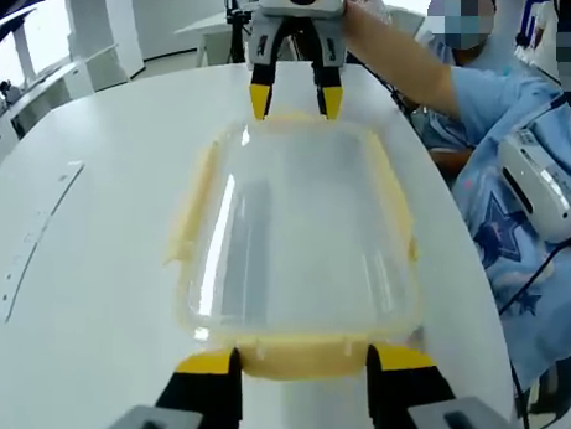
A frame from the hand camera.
<question>So how far away from us is the surface at (x=255, y=318) in this picture? No need to be exact. Use a full sentence.</question>
<answer>The camera is separated from the surface at (x=255, y=318) by 167 mm.</answer>
<question>Between the surface at (x=473, y=358) and the surface at (x=99, y=120), what's the distance? No need to be exact. Use a full sentence.</question>
<answer>The real-world distance between the surface at (x=473, y=358) and the surface at (x=99, y=120) is approximately 776 mm.</answer>
<question>So how far away from us is the surface at (x=299, y=5) in this picture? No need to be exact. Use a full sentence.</question>
<answer>The camera sees the surface at (x=299, y=5) at a depth of 190 mm.</answer>
<question>Find the distance between the surface at (x=509, y=318) and the camera. No need to be exact. Use a full sentence.</question>
<answer>Measured from the camera, the surface at (x=509, y=318) is 198 mm away.</answer>
<question>How far off is the surface at (x=99, y=120) from whoever took this picture? No need to be exact. Use a full sentence.</question>
<answer>The camera sees the surface at (x=99, y=120) at a depth of 484 mm.</answer>
<question>what depth is the surface at (x=437, y=335) at
No need to be exact. Use a full sentence.</question>
<answer>By my estimate, the surface at (x=437, y=335) is 170 mm from the camera.</answer>
